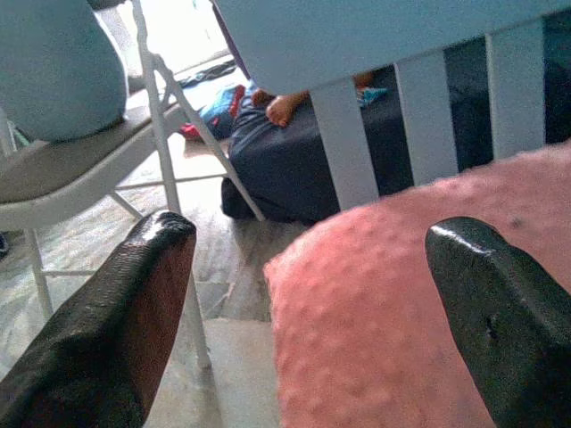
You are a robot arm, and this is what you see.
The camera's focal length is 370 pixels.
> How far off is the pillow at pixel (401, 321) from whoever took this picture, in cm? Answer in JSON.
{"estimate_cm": 23.5}
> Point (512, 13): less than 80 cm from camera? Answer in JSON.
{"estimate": true}
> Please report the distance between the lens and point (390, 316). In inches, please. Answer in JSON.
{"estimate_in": 9.4}
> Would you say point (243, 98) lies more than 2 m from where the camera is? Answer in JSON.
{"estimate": false}
